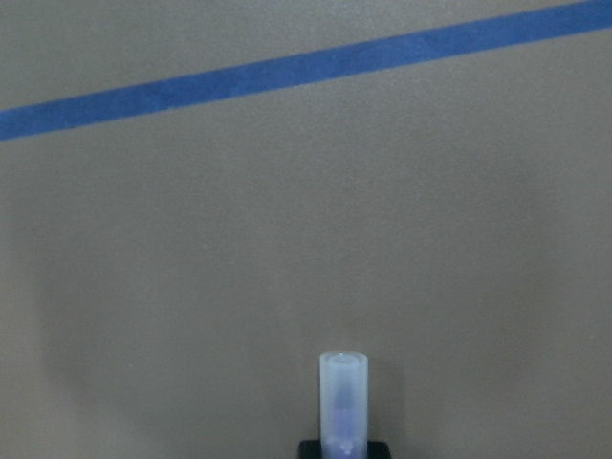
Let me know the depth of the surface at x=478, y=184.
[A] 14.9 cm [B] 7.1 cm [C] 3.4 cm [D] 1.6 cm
[A] 14.9 cm
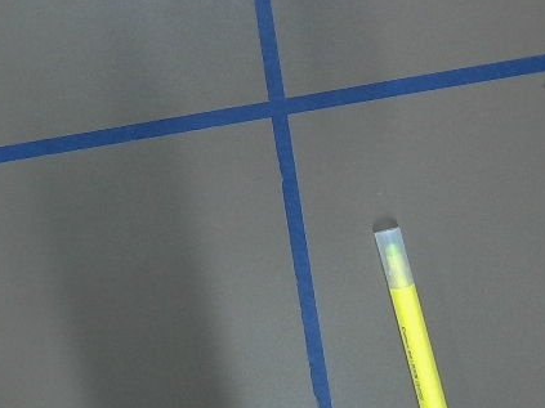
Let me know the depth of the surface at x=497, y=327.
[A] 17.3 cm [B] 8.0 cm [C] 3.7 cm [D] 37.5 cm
[D] 37.5 cm
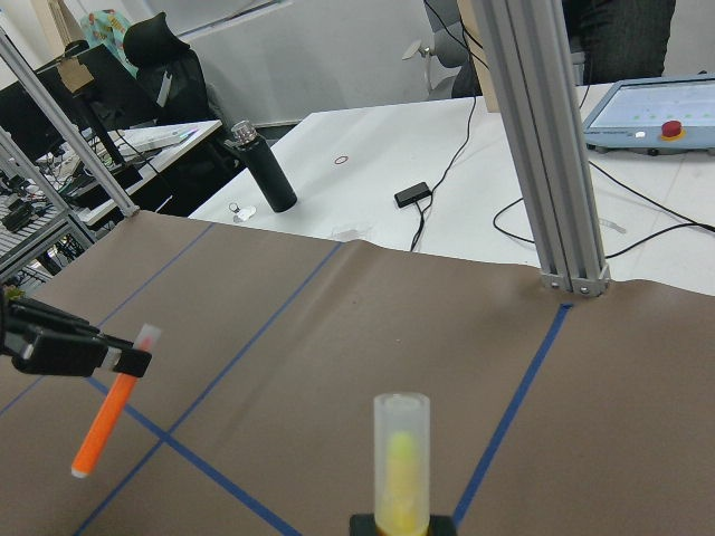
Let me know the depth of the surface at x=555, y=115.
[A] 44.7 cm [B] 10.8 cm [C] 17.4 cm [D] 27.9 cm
[A] 44.7 cm
